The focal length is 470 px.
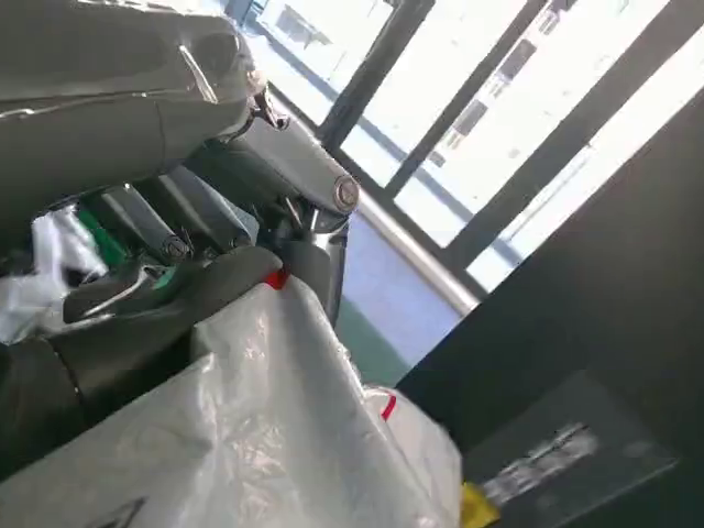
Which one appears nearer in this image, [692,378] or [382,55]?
[692,378]

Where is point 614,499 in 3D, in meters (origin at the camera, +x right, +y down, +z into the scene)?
(0.110, 0.100, 0.203)

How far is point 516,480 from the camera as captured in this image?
0.720 ft

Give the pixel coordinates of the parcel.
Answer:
(268,430)

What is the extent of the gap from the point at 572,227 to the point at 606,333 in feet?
0.15

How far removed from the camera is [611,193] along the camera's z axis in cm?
19.4

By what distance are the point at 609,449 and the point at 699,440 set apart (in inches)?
1.21

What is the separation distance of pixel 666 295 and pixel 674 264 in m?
0.01

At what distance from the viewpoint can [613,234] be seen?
193 mm

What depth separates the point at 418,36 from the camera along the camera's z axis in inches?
109.18

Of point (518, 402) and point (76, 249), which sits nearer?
point (518, 402)

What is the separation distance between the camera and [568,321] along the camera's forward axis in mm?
199

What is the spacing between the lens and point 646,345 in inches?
7.41

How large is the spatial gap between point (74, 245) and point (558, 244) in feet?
0.94

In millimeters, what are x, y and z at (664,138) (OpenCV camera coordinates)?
(119, -48, 185)

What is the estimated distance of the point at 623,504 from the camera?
0.661 feet

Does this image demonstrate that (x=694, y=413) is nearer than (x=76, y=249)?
Yes

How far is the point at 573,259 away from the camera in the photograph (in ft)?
0.65
